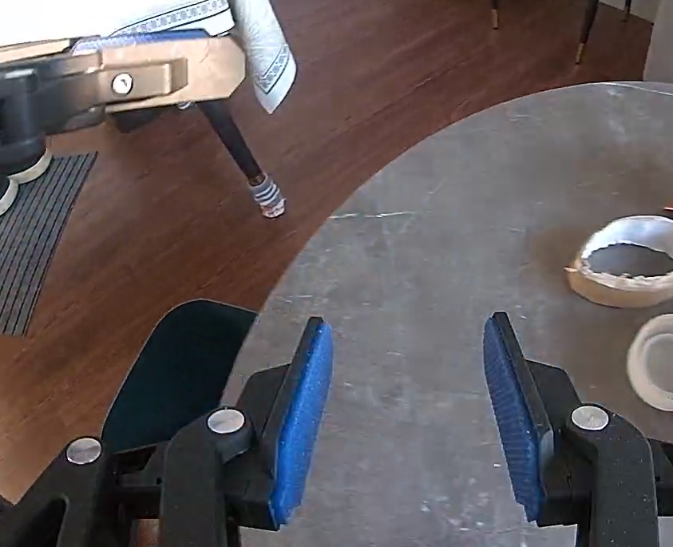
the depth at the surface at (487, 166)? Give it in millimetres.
The surface at (487, 166) lies at roughly 242 mm from the camera.

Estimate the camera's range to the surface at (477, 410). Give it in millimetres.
Looking through the camera, the surface at (477, 410) is about 172 mm away.

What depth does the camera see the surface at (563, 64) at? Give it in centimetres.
The camera sees the surface at (563, 64) at a depth of 113.4 cm.

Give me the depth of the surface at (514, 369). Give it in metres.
The surface at (514, 369) sits 0.094 m from the camera.

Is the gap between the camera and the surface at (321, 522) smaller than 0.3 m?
yes

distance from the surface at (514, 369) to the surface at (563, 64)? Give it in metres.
The distance from the surface at (514, 369) to the surface at (563, 64) is 1.321 m.

